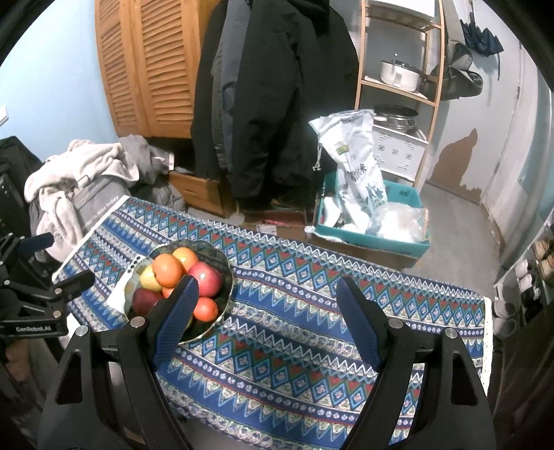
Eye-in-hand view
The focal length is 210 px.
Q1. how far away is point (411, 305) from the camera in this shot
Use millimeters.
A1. 356

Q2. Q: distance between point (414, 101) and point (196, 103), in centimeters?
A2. 90.7

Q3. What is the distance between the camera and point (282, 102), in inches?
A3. 20.0

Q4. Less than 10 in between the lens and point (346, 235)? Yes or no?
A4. no

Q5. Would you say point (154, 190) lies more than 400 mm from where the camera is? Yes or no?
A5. yes

